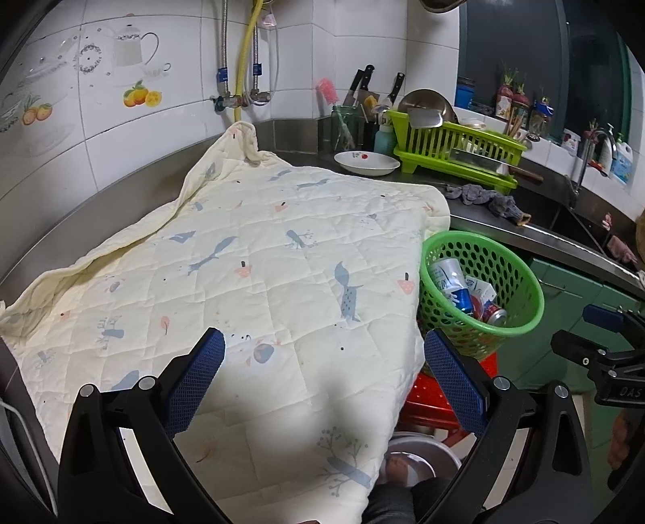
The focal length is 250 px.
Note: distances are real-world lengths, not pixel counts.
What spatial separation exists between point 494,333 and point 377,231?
243 millimetres

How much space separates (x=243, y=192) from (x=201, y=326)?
34.8 cm

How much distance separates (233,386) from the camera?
0.634 ft

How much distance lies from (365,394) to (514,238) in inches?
19.59

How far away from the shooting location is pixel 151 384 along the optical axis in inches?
2.41

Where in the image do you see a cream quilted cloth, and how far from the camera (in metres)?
(242,262), 0.328 metres

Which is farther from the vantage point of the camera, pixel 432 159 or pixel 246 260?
pixel 432 159

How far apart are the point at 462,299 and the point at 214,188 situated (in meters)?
0.567

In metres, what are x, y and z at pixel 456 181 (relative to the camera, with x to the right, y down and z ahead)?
(0.397, -0.238, 0.649)

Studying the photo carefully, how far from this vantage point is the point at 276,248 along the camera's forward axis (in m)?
0.355

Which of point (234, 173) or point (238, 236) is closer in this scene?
point (238, 236)

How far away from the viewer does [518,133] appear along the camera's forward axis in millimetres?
636

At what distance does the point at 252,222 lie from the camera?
0.411 metres

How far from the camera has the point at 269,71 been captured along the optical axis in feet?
2.105

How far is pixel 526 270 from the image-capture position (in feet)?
1.262

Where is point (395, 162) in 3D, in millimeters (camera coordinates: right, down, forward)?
(204, -281, 657)

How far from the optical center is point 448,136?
55.0cm

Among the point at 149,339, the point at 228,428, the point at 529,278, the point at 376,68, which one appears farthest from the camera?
the point at 376,68
